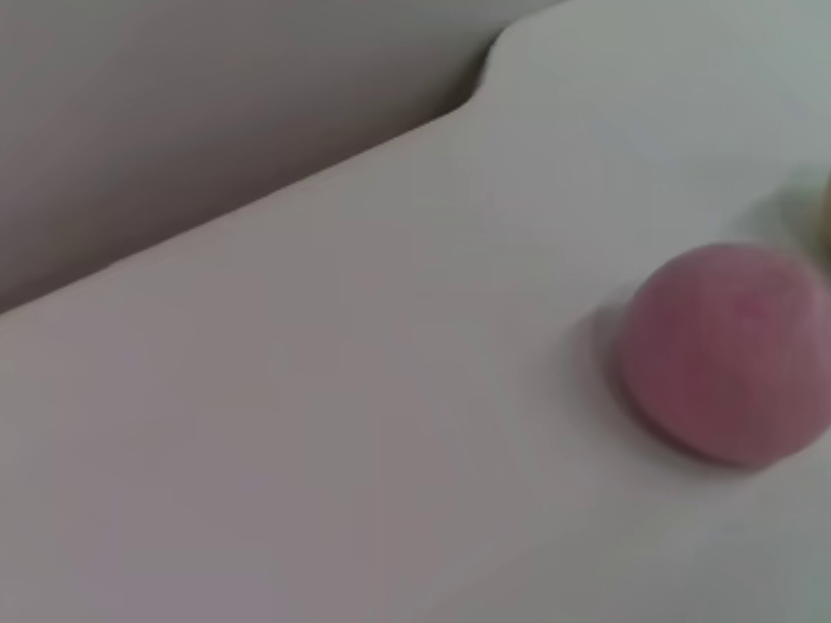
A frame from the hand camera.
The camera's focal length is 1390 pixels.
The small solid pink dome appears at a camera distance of 37.9 cm.
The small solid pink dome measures 6.4 cm across.
